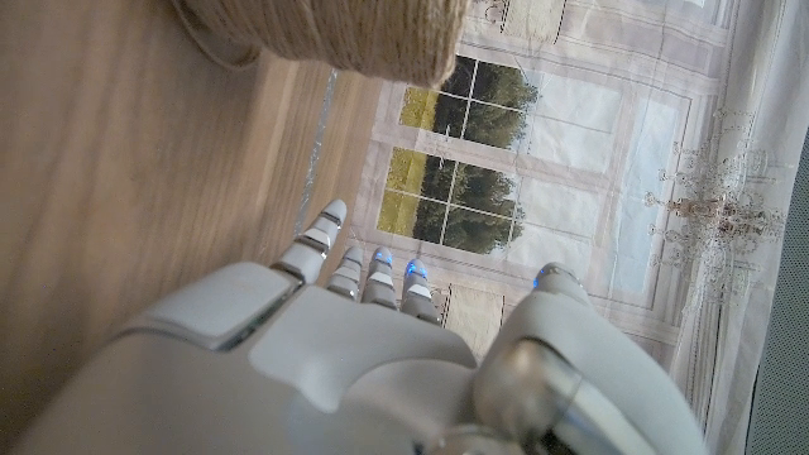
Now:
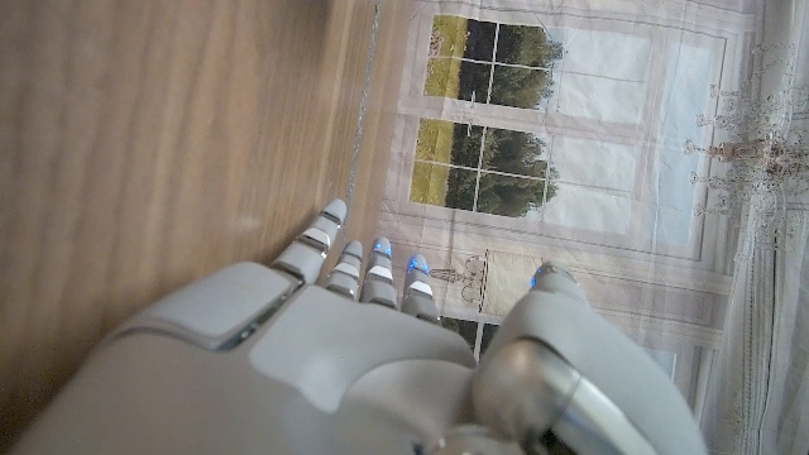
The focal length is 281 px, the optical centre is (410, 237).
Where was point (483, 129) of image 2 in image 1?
[455, 164]
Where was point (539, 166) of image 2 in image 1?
[506, 205]
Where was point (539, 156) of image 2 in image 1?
[507, 195]
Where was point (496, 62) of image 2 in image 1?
[472, 99]
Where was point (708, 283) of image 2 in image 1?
[657, 332]
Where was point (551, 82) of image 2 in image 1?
[524, 124]
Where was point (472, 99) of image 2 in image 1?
[446, 133]
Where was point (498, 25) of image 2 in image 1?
[477, 62]
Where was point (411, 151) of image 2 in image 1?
[382, 178]
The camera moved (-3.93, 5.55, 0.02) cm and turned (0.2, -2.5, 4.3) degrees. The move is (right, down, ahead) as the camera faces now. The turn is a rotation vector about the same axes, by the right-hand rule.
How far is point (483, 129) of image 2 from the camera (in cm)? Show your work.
Match in image 1: (455, 164)
Lens distortion: small, but non-square pixels can throw off triangulation
Estimated depth ≈ 53.6 cm
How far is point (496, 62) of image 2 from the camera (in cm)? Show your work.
Match in image 1: (472, 99)
Lens distortion: small, but non-square pixels can throw off triangulation
Estimated depth ≈ 53.8 cm
